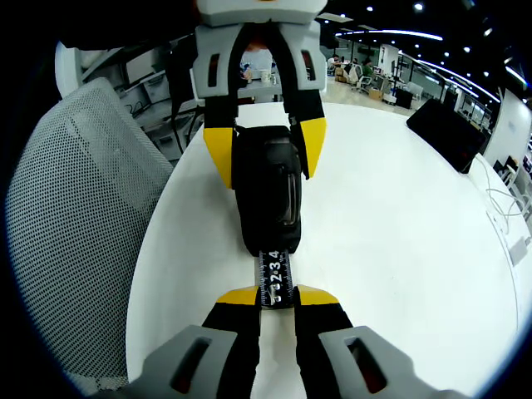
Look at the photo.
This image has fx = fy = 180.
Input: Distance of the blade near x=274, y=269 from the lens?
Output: 12.3 cm.
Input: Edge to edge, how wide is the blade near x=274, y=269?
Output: 2.2 cm.
